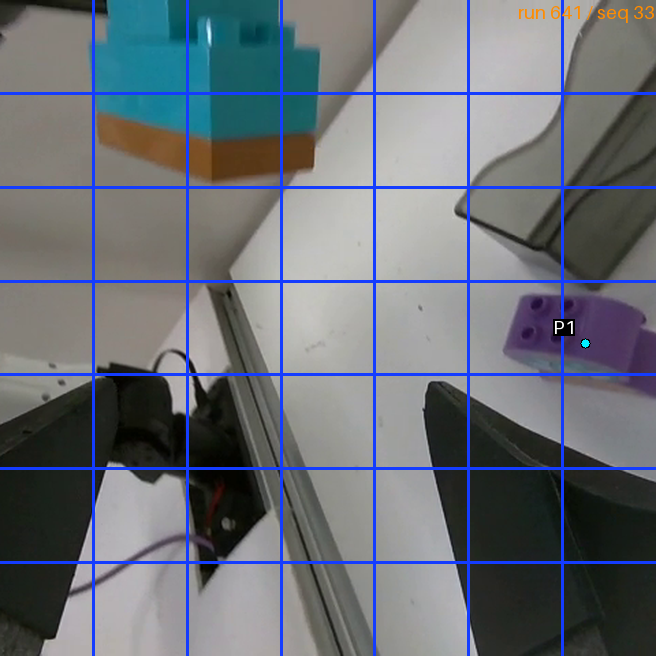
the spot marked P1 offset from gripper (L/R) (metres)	0.144 right
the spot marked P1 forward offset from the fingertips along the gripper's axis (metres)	0.073
